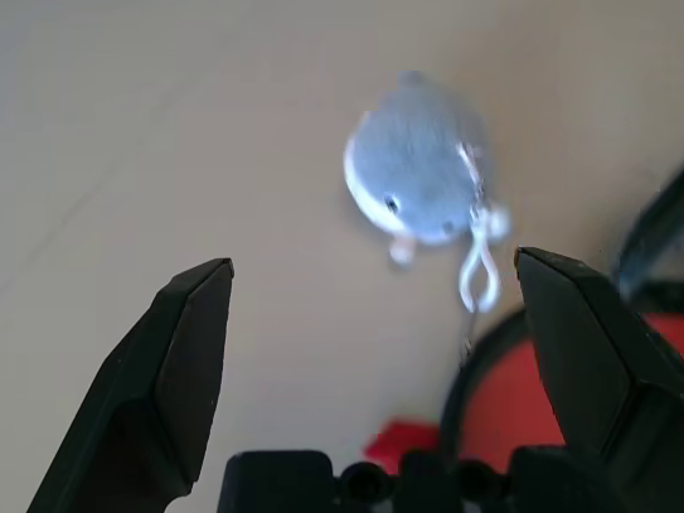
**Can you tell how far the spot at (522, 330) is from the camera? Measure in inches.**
9.3

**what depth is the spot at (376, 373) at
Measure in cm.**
24.0

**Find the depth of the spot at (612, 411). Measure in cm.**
7.9

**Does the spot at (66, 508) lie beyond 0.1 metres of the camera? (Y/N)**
N

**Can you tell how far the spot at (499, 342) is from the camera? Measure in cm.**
23.5

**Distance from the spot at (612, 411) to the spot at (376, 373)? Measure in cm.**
16.6

